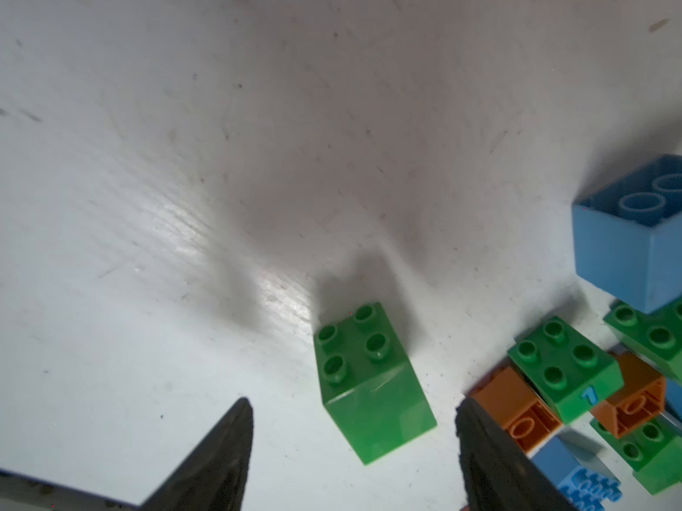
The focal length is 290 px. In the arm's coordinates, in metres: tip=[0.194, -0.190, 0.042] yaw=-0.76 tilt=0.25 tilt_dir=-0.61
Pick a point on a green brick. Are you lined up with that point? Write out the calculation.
Green brick: at (376, 405)
Going straight down, the gripper lands at: (347, 401)
Offset right in the picture ≈ 0.010 m
Offset up in the picture ≈ -0.004 m
Picture right, in the arm's axes = (cos(yaw), sin(yaw)) = (cos(-0.76), sin(-0.76)) = (0.725, -0.689)
Picture up, in the arm's axes = (-sin(yaw), cos(yaw)) = (0.689, 0.725)
Move = offset right × picture right + offset up × picture up = 0.010 × (0.725, -0.689) + (-0.004) × (0.689, 0.725) = (0.004, -0.010) m
Goal = tip + move = (0.194, -0.190) + (0.004, -0.010) = (0.198, -0.200) m
Length of the move = √(0.004² + (-0.010)²) = 0.011 m
Lined up (within 0.02 m)? 0.011 < 0.02, so yes
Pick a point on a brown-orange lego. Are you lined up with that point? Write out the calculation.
Brown-orange lego: at (507, 397)
Going straight down, the gripper lands at: (347, 401)
Offset right in the picture ≈ 0.082 m
Offset up in the picture ≈ -0.039 m
Picture right, in the arm's axes = (cos(yaw), sin(yaw)) = (cos(-0.76), sin(-0.76)) = (0.725, -0.689)
Picture up, in the arm's axes = (-sin(yaw), cos(yaw)) = (0.689, 0.725)
Move = offset right × picture right + offset up × picture up = 0.082 × (0.725, -0.689) + (-0.039) × (0.689, 0.725) = (0.033, -0.085) m
Goal = tip + move = (0.194, -0.190) + (0.033, -0.085) = (0.227, -0.275) m
Length of the move = √(0.033² + (-0.085)²) = 0.091 m
Lined up (within 0.02 m)? 0.091 ≥ 0.02, so no
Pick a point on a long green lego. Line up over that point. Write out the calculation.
Long green lego: at (652, 448)
Going straight down, the gripper lands at: (347, 401)
Offset right in the picture ≈ 0.184 m
Offset up in the picture ≈ -0.092 m
Picture right, in the arm's axes = (cos(yaw), sin(yaw)) = (cos(-0.76), sin(-0.76)) = (0.725, -0.689)
Picture up, in the arm's axes = (-sin(yaw), cos(yaw)) = (0.689, 0.725)
Move = offset right × picture right + offset up × picture up = 0.184 × (0.725, -0.689) + (-0.092) × (0.689, 0.725) = (0.070, -0.193) m
Goal = tip + move = (0.194, -0.190) + (0.070, -0.193) = (0.264, -0.383) m
Length of the move = √(0.070² + (-0.193)²) = 0.205 m
Lined up already (within 0.02 m)? 0.205 ≥ 0.02, so no
